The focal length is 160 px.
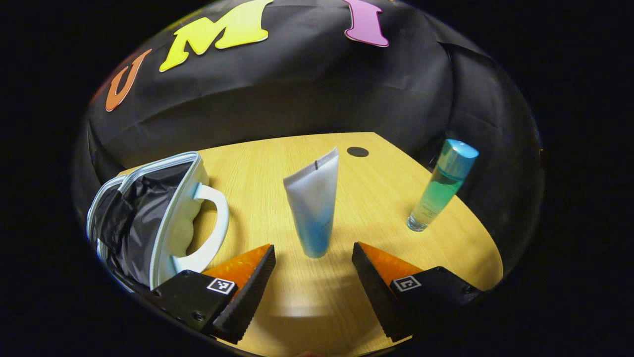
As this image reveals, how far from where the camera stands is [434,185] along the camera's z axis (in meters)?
0.137

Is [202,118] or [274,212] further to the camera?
[202,118]

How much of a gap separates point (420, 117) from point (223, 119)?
0.612 metres

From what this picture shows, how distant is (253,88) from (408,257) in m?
0.479

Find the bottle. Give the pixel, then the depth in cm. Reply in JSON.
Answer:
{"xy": [443, 186], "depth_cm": 12.4}

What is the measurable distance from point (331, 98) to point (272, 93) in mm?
155

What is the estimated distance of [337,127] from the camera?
0.434m

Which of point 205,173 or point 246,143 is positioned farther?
point 246,143

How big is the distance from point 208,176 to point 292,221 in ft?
0.720

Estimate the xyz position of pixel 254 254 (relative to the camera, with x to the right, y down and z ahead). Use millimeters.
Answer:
(-52, 71, 112)

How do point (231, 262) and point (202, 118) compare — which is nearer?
point (231, 262)

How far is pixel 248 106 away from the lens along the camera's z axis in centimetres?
33.4

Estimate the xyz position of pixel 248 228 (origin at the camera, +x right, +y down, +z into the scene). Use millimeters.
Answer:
(-87, 70, 181)

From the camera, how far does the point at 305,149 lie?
1.154 feet

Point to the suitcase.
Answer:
(154, 223)

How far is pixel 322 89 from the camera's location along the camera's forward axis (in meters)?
0.343

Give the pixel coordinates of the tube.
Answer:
[313,206]

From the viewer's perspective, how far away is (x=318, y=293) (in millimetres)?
120

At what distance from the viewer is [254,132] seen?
38.8cm

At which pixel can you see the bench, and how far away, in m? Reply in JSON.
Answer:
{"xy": [376, 198], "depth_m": 0.229}

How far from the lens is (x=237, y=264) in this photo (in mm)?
93
